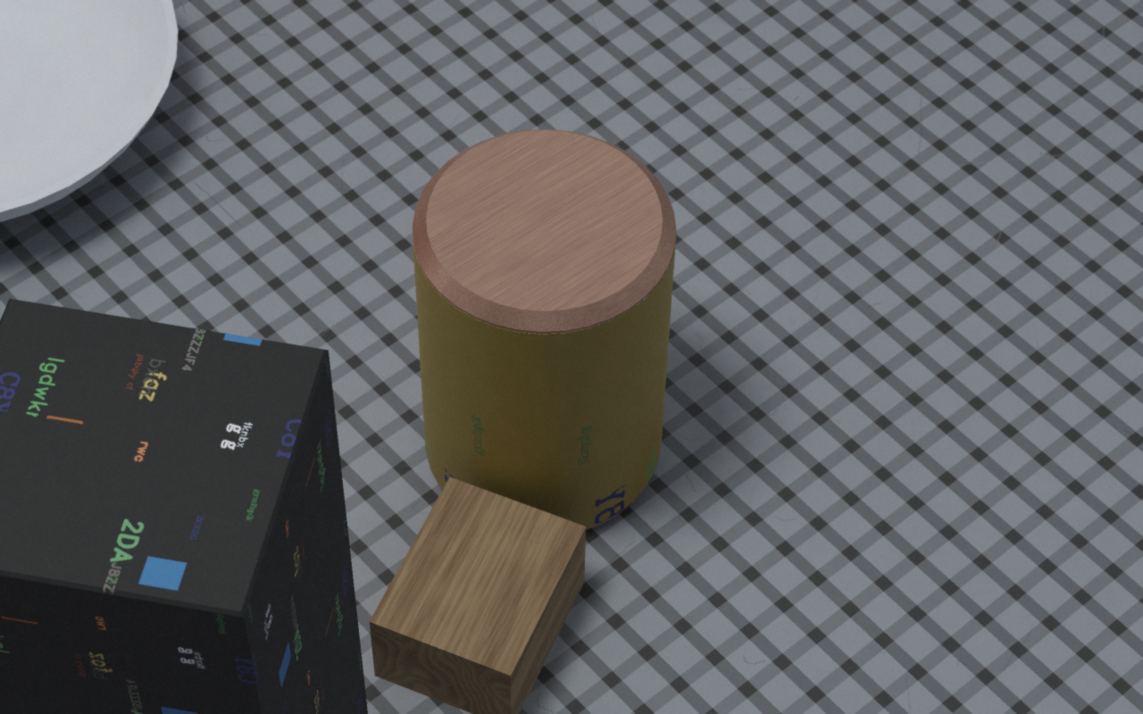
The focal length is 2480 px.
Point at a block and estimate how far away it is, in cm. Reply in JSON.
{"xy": [479, 601], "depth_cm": 70.9}
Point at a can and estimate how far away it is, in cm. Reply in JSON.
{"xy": [545, 320], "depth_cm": 67.2}
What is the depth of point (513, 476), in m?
0.73
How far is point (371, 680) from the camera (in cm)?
72.8
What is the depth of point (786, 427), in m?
0.79
